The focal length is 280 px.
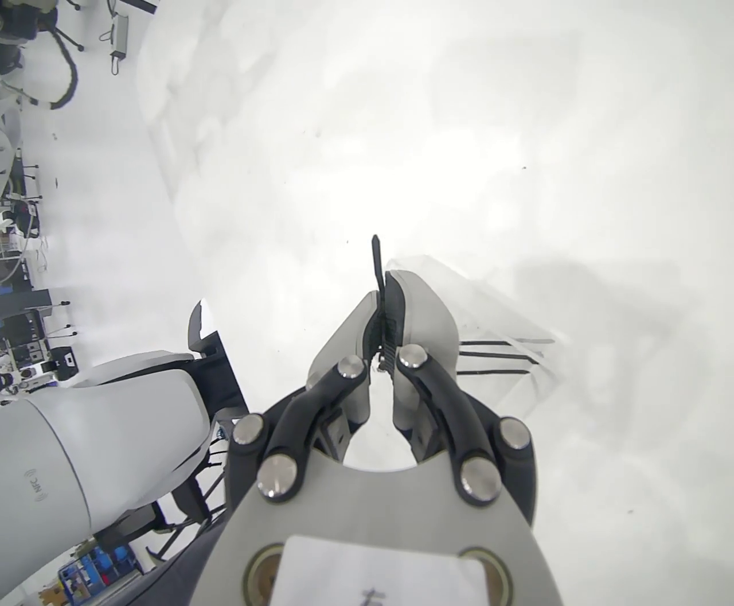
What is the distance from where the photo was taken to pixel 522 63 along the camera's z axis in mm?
126

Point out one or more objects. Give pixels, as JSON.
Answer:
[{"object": "zip tie", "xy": [377, 257]}]

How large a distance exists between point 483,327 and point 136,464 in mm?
510

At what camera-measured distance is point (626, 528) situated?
13.4 centimetres

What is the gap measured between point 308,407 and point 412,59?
0.184m

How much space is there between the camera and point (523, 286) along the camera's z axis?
143 millimetres

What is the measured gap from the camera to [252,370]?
29.3 centimetres

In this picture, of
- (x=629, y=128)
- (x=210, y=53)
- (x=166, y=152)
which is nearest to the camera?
(x=629, y=128)

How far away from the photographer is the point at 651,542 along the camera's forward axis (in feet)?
0.421

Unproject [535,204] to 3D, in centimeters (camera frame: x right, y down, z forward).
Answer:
(7.7, -4.1, 13.4)

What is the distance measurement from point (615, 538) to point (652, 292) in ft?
0.456

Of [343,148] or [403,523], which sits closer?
[403,523]

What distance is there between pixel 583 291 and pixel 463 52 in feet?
0.444

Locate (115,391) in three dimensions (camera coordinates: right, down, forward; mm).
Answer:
(-394, 153, 371)

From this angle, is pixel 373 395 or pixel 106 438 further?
pixel 106 438

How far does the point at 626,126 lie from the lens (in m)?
0.111

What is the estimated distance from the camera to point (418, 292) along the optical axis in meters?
0.108

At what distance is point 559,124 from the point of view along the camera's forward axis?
0.124m
